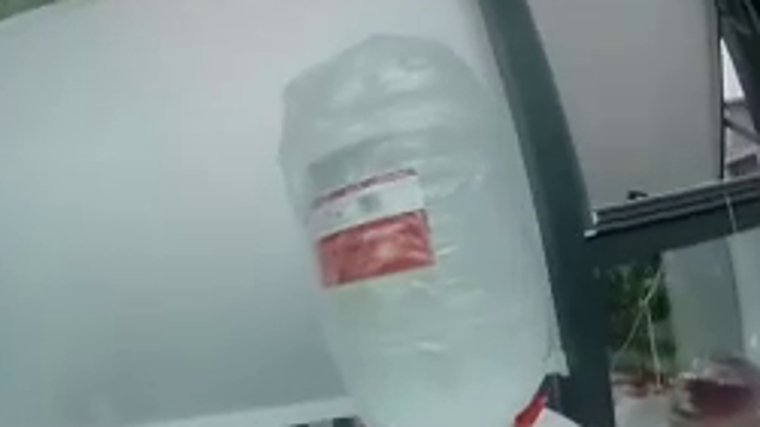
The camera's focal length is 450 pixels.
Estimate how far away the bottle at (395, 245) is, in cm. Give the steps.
Actual size ≈ 24.3 cm
Edge pixels: (317, 265), (532, 211)
Apparent size = √((532 − 317)² + (265 − 211)²) = 222 px
Distance from the camera = focal length × actual size ÷ apparent size = 450 × 24.3 ÷ 222 = 49.3 cm
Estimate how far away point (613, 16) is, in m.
1.164
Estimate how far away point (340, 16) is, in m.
1.169
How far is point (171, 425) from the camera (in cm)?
101.0
